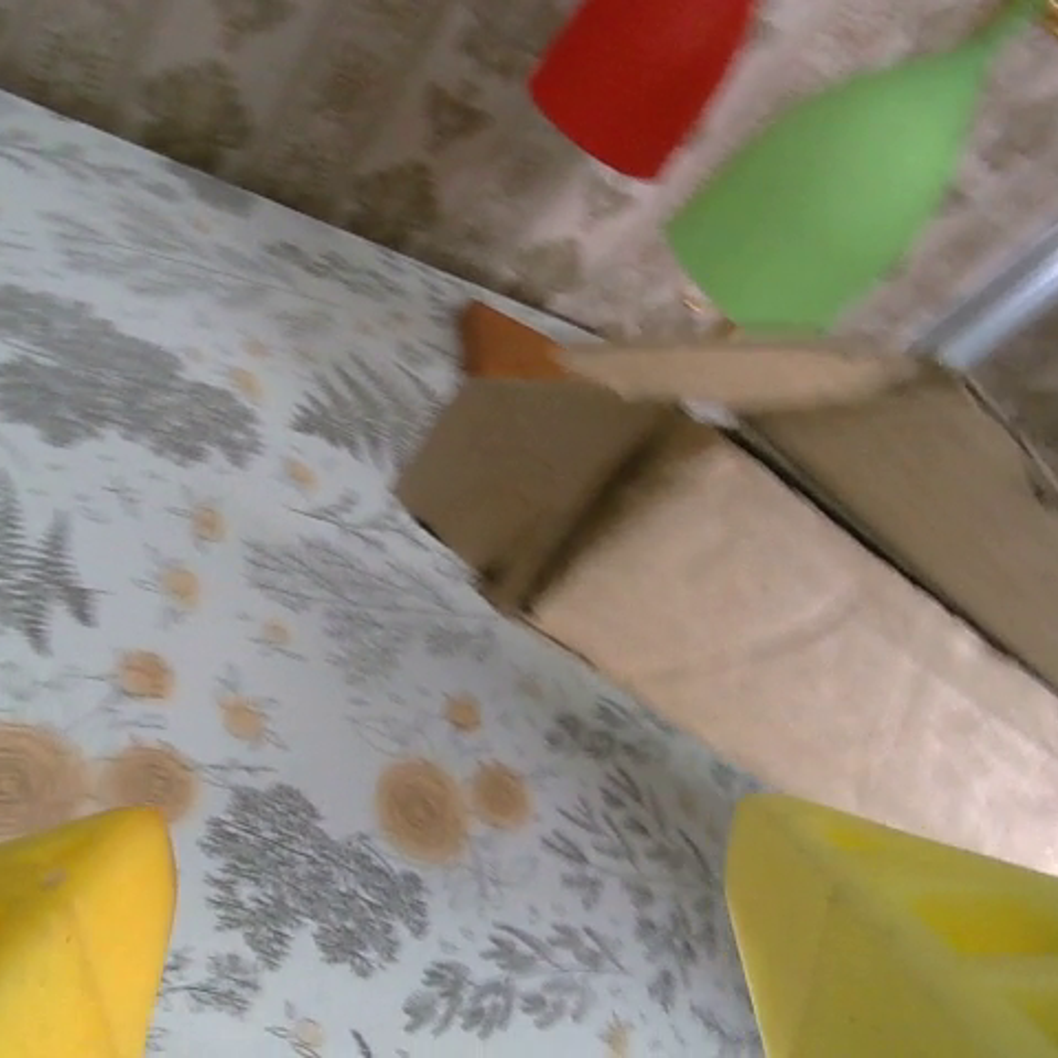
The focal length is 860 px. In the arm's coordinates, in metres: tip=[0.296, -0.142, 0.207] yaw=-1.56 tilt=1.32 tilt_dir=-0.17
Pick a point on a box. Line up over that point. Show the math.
Box: pixel (847, 585)
Going straight down, the gripper lands: below the image
Offset right in the image ≈ 0.080 m
Offset up in the image ≈ 0.065 m
Image right, in the arm's axes = (cos(yaw), sin(yaw)) = (cos(-1.56), sin(-1.56)) = (0.011, -1.000)
Image up, in the arm's axes = (-sin(yaw), cos(yaw)) = (1.000, 0.011)
Move = offset right · image right + offset up · image up = 0.080 · (0.011, -1.000) + 0.065 · (1.000, 0.011) = (0.066, -0.079) m
Goal = tip + move = (0.296, -0.142) + (0.066, -0.079) = (0.362, -0.221) m
Length of the move = √(0.066² + (-0.079)²) = 0.103 m
Lined up already (within 0.02 m)? 0.103 ≥ 0.02, so no
